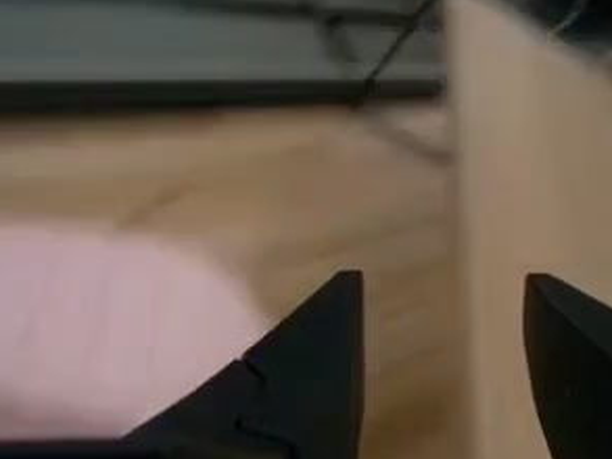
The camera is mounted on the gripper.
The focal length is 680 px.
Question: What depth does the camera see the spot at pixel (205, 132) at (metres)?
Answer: 0.485 metres

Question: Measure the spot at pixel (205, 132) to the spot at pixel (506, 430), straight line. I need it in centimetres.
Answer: 30.0 centimetres

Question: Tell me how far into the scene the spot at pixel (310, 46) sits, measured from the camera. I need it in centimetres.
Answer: 203.9 centimetres

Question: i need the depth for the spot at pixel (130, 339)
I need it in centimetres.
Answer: 30.8 centimetres

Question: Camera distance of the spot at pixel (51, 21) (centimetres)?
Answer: 160.7 centimetres

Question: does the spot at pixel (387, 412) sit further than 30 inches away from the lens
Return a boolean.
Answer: False

